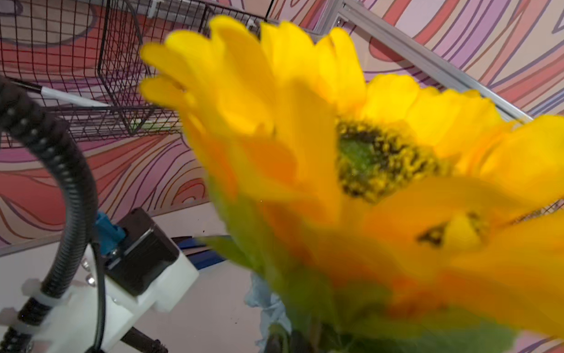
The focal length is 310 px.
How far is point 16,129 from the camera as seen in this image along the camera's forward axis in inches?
3.16

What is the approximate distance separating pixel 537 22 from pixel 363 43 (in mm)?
276

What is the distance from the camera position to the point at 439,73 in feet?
1.678

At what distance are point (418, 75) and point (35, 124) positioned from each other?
59.0 cm

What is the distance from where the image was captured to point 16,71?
0.367 m

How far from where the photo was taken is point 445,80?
1.661 ft

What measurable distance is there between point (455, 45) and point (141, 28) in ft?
1.611

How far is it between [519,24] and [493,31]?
0.033 metres

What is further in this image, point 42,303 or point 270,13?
point 270,13

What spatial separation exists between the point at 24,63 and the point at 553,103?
2.299ft

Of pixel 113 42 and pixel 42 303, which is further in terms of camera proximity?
pixel 113 42

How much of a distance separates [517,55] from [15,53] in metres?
0.670

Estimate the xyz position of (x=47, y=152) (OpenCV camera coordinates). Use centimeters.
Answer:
(-6.6, -0.6, 8.8)

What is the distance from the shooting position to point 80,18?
1.212 feet

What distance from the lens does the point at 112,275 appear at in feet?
0.509

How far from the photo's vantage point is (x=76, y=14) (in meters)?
0.364

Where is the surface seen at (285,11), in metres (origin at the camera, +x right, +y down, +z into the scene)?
(0.007, -0.285, 0.570)

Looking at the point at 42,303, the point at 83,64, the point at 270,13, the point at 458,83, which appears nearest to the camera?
the point at 42,303

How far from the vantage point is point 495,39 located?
0.472 m

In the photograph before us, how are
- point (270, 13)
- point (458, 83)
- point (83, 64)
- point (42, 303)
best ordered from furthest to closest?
1. point (270, 13)
2. point (458, 83)
3. point (83, 64)
4. point (42, 303)

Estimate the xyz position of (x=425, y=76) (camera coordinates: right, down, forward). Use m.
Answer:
(0.260, -0.168, 0.546)

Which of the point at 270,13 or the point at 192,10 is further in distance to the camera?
the point at 270,13

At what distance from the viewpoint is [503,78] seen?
0.473m
